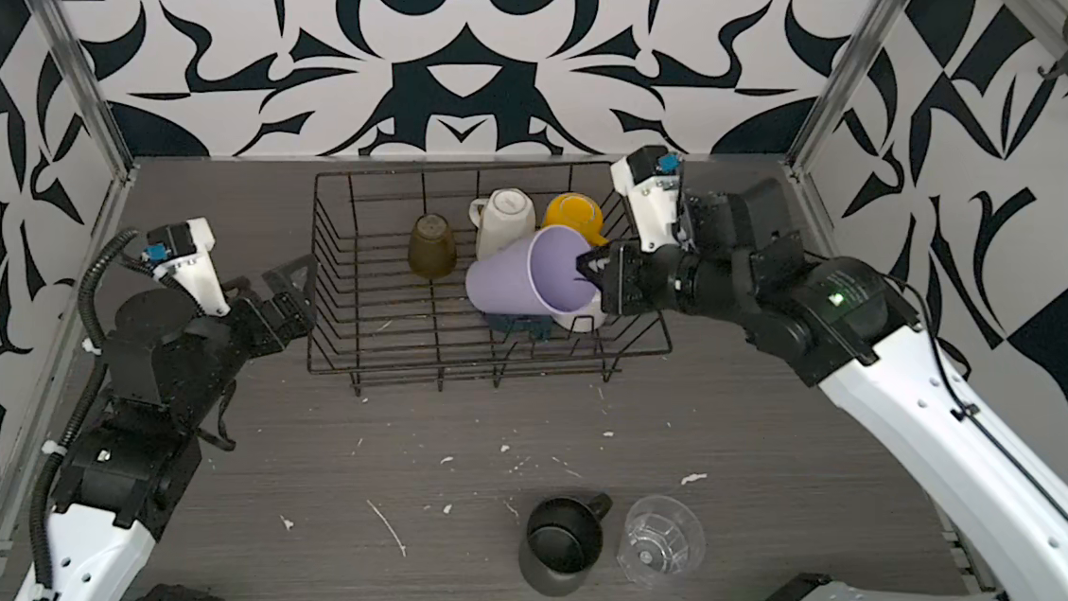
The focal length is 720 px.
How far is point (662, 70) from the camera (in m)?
1.16
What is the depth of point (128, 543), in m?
0.48
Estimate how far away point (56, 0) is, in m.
1.03
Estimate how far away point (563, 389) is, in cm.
96.2
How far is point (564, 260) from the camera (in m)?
0.73
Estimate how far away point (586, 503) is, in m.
0.78
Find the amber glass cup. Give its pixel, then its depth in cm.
(432, 248), 101.9 cm
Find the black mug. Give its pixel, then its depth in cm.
(563, 537), 83.3 cm
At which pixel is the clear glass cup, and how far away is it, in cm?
(663, 541), 83.2 cm
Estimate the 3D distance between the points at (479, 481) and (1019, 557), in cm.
56.8
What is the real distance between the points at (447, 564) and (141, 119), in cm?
84.7
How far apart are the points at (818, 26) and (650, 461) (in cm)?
70.1
